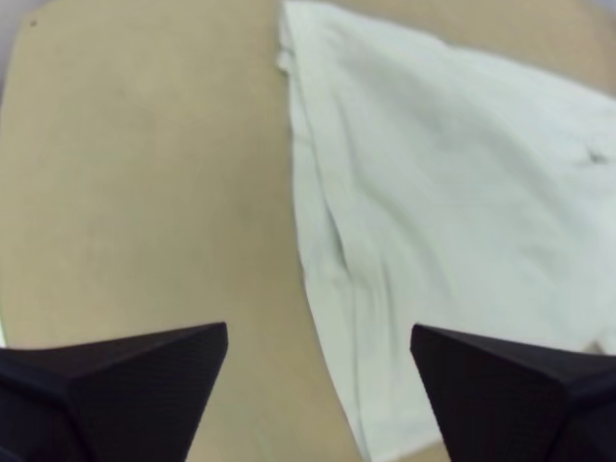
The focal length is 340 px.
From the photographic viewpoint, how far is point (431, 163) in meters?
0.23

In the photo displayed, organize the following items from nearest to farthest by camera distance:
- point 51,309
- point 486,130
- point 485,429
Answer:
point 485,429 → point 51,309 → point 486,130

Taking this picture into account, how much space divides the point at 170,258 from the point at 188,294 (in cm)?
2.6

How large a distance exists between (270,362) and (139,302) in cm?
9.5

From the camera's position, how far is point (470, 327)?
0.22 metres

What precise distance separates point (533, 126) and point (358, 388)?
27.4cm

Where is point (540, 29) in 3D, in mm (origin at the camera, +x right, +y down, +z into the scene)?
(280, -252, 282)

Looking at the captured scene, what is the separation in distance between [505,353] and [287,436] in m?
0.18

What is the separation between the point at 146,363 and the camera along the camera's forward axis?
6.2 cm

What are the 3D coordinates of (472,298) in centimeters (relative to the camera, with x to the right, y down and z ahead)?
(12.0, 4.9, 22.1)

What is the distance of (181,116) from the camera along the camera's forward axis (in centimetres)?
21.8

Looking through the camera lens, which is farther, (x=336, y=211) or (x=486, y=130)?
(x=486, y=130)

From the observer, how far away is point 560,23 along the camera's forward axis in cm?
29.4

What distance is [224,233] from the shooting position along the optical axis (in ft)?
0.69

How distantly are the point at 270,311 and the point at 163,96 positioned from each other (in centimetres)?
17.3

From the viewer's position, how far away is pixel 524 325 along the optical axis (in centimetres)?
22.3

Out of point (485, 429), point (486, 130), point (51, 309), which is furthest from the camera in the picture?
point (486, 130)

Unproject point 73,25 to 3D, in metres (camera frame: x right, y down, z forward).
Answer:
(-0.227, -0.201, 0.219)

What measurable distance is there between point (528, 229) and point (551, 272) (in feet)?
0.15

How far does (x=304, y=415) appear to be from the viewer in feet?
0.65

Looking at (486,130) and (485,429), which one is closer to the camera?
(485,429)

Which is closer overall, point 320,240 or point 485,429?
point 485,429

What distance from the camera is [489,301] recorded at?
222 mm
